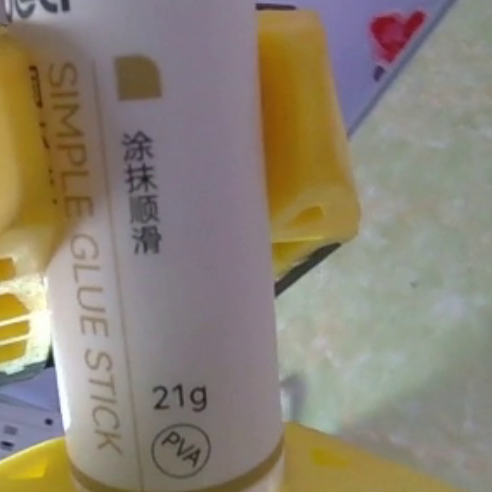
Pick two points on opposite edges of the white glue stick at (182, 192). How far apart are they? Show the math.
Physical span: about 1.9 cm
Opposite edges: (61, 201), (264, 186)
Span in pixels = sqrt((264 - 61)^2 + (201 - 186)^2) = 204 px
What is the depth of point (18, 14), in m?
0.062
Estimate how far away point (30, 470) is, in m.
0.079
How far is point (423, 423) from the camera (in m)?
0.438
